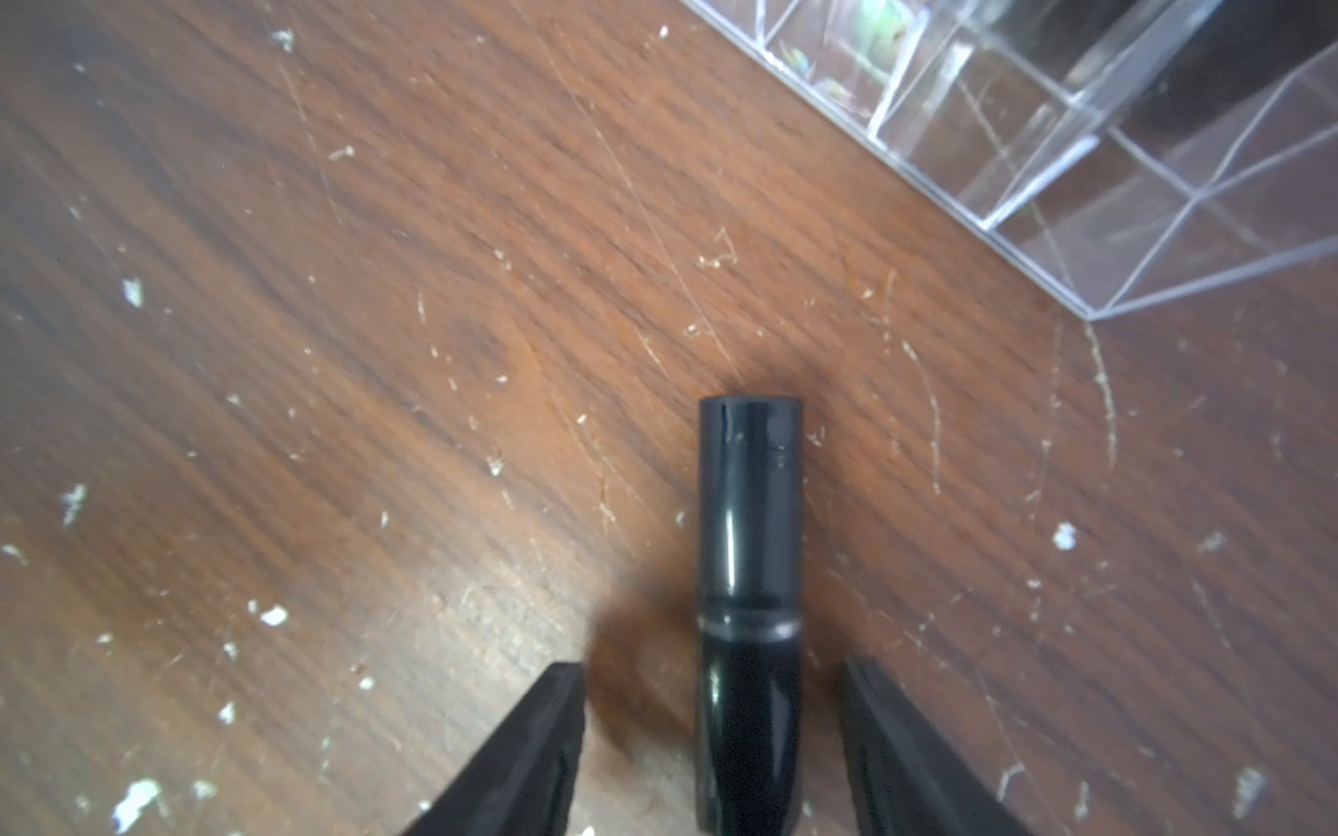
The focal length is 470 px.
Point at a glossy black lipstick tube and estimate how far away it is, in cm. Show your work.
Position in the image: (750, 454)
Edge pixels: (698, 615), (800, 616)
Size in pixels = √((800 − 698)² + (616 − 615)²) = 102 px
Physical size ≈ 1.9 cm
Depth = focal length × physical size ÷ size in pixels = 470 × 1.9 ÷ 102 = 8.8 cm
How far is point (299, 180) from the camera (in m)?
0.12
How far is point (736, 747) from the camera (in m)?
0.09
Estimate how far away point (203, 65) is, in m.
0.12
